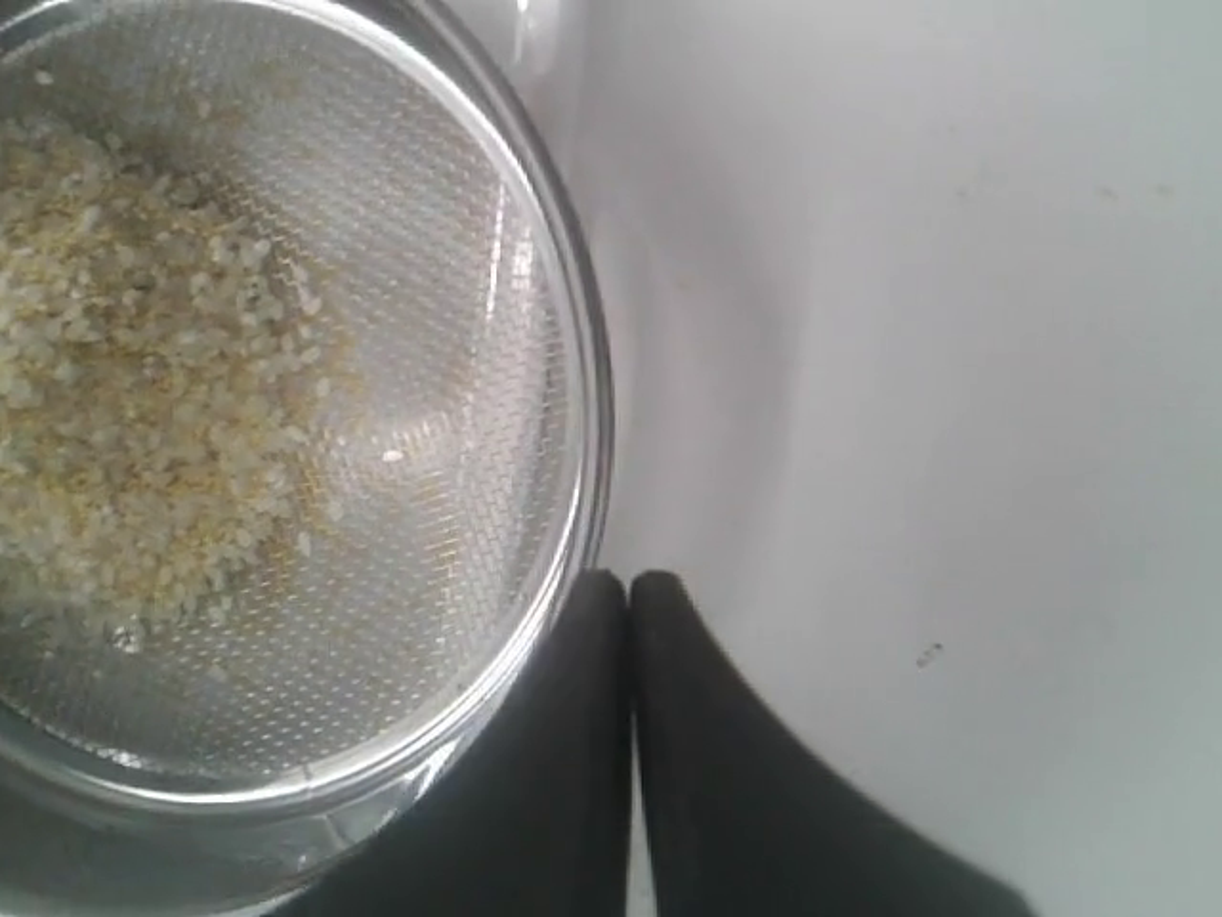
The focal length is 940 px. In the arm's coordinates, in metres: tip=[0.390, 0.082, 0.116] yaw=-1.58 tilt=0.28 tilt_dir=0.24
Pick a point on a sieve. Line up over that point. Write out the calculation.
Sieve: at (367, 142)
Going straight down, the gripper lands at: (631, 517)
Gap right in the picture ~ -0.063 m
Gap up in the picture ~ 0.087 m
Picture right, in the arm's axes = (cos(yaw), sin(yaw)) = (cos(-1.58), sin(-1.58)) = (-0.009, -1.000)
Picture up, in the arm's axes = (-sin(yaw), cos(yaw)) = (1.000, -0.009)
Move = gap right * picture right + gap up * picture up = -0.063 * (-0.009, -1.000) + 0.087 * (1.000, -0.009) = (0.088, 0.062) m
New position = tip + move = (0.390, 0.082) + (0.088, 0.062) = (0.478, 0.144) m
Length of the move = sqrt(0.088**2 + 0.062**2) = 0.108 m
Lined up already (within 0.02 m)? 0.108 >= 0.02, so no
